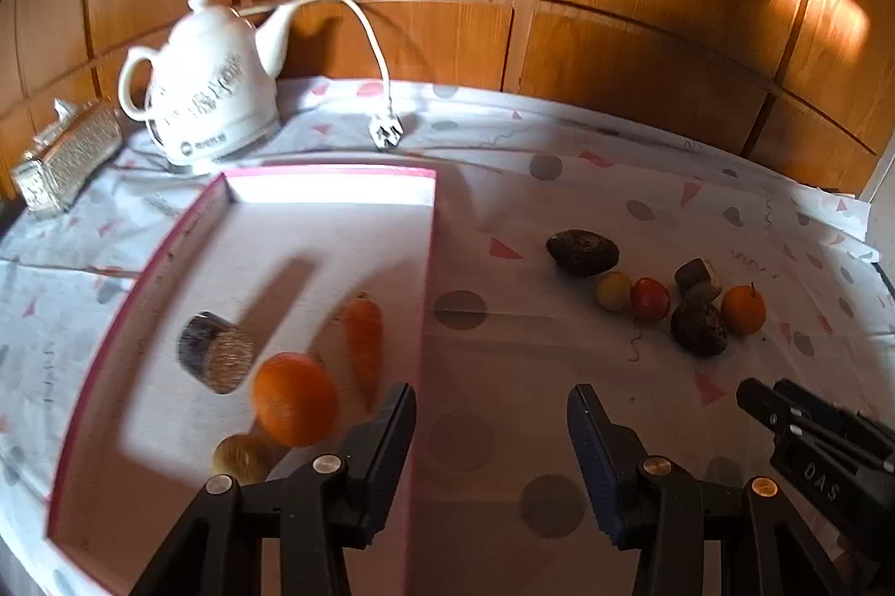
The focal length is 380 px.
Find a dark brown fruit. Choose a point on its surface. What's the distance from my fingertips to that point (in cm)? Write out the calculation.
Where the fingertips would meet: at (489, 389), depth ≈ 13.1 cm
Dark brown fruit: at (580, 252), depth ≈ 24.1 cm
Forward = object depth − fingertip depth = 24.1 − 13.1 = 11.0 cm
Right of the fingertips ≈ 5.9 cm
Down from the fingertips ≈ -6.0 cm
Distance = √(forward² + right² + down²) = √(11.0² + 5.9² + (-6.0)²) = 13.8 cm
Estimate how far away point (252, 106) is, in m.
0.299
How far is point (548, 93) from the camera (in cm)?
43.7
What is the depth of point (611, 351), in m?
0.218
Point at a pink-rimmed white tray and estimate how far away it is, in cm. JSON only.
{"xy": [272, 249], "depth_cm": 22.9}
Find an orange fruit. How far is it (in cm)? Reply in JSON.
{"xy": [296, 402], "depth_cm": 13.0}
